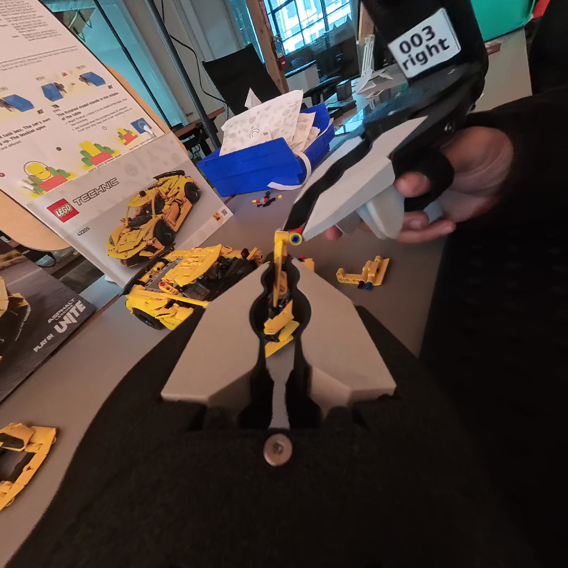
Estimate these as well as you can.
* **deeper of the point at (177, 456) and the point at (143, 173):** The point at (143, 173).
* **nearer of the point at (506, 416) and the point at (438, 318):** The point at (506, 416).
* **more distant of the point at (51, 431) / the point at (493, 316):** The point at (51, 431).
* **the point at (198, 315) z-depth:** 9 cm.
